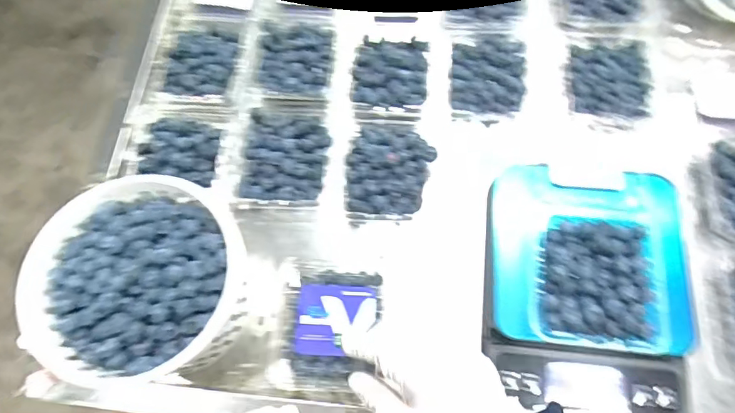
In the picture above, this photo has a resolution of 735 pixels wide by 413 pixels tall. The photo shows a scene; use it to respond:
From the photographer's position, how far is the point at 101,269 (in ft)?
1.435

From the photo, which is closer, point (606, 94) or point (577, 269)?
point (577, 269)

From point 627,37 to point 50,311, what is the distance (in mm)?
687

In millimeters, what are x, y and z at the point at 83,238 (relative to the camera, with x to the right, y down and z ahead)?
(-256, 29, 449)

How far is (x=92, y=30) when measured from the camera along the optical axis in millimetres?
1814

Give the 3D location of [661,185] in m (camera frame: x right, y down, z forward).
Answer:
(0.298, -0.021, 0.505)

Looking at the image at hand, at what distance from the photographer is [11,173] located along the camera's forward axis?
1543 mm

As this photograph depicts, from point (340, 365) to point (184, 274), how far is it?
16.6 cm

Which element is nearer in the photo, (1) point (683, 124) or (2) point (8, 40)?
(1) point (683, 124)

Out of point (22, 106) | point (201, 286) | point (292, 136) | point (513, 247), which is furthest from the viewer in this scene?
point (22, 106)

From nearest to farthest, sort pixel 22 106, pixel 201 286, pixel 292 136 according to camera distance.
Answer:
pixel 201 286 < pixel 292 136 < pixel 22 106

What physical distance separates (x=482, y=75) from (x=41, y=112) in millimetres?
1565

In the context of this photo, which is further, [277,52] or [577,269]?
[277,52]

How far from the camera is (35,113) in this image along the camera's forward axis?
1.596 m

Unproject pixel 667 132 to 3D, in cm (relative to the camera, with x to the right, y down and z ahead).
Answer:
(35.1, -8.7, 58.3)

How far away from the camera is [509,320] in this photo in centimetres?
46.3

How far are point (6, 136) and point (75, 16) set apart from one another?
0.523 meters

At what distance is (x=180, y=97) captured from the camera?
0.585 m

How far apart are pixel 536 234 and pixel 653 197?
131 millimetres

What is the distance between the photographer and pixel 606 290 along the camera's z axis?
1.484 ft

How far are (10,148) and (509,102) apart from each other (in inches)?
64.67

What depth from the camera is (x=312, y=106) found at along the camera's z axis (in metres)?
0.600

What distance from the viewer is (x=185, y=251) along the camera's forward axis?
17.43 inches
